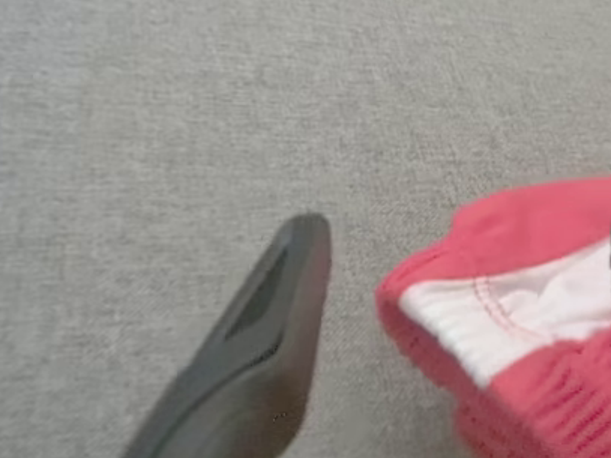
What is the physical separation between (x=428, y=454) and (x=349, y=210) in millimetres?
60

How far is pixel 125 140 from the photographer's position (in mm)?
186

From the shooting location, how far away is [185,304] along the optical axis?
16.3cm

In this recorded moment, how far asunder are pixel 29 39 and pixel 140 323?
3.49 inches

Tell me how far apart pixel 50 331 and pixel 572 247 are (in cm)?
10.1

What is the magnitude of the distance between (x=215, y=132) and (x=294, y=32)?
5.1 cm

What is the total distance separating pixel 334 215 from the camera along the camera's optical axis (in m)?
0.182

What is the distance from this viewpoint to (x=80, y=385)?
0.150m

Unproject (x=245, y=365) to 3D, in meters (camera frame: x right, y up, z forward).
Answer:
(-0.006, -0.014, 0.082)

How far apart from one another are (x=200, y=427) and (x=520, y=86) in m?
0.183

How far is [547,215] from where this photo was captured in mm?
141

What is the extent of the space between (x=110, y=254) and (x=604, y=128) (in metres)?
0.150

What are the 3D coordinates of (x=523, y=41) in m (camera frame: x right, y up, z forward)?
(0.075, 0.065, 0.246)

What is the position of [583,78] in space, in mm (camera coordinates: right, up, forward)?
(94, 51, 238)

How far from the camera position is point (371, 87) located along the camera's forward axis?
213 mm

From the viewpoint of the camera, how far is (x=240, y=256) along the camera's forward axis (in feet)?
0.566

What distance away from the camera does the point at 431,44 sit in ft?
0.767

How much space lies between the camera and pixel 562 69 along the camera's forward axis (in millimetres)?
239
